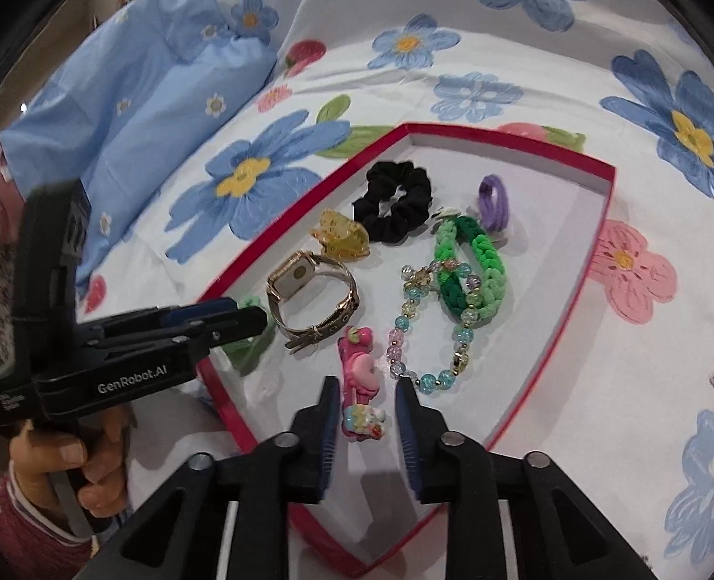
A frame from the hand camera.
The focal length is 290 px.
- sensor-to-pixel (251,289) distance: 221 millimeters
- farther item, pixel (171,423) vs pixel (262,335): pixel (262,335)
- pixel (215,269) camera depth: 249 millimeters
